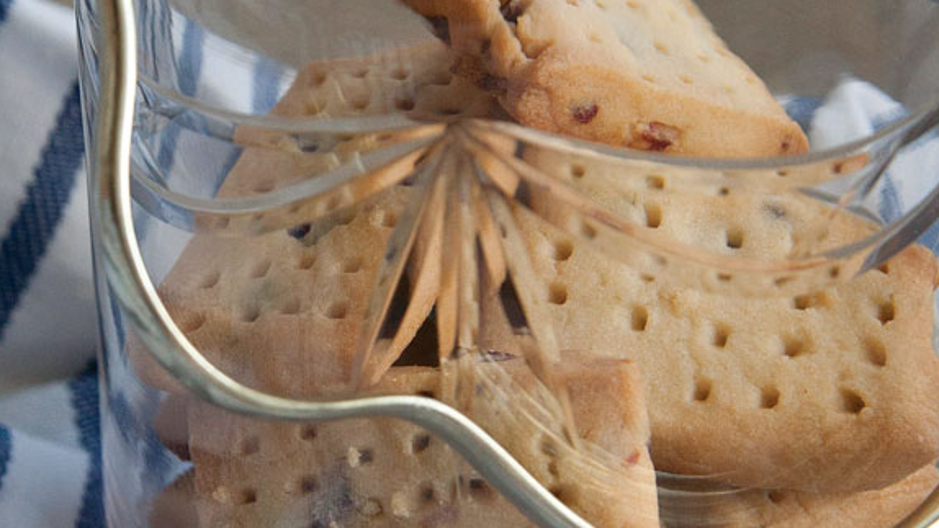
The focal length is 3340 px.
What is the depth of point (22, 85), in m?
0.609
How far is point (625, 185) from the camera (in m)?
0.479
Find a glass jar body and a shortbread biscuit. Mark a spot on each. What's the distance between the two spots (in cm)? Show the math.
Glass jar body: pixel (581, 309), depth ≈ 47.6 cm
Shortbread biscuit: pixel (416, 505), depth ≈ 47.5 cm
Offset across the image ≈ 3.6 cm
Depth offset = 47.6 − 47.5 = 0.1 cm
Straight-line distance = √(offset across the image² + depth offset²) = √(3.6² + 0.1²) = 3.6 cm
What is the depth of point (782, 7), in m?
0.483
